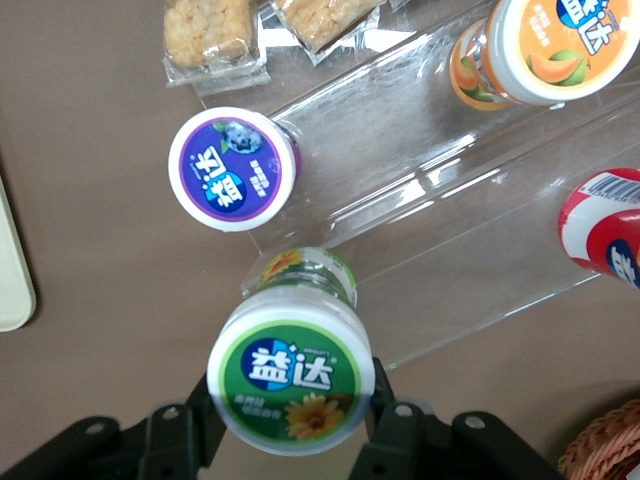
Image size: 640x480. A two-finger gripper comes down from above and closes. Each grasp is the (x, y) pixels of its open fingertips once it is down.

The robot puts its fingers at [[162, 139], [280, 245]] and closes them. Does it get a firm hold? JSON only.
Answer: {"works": true}

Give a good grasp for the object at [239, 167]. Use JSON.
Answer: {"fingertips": [[226, 90], [264, 238]]}

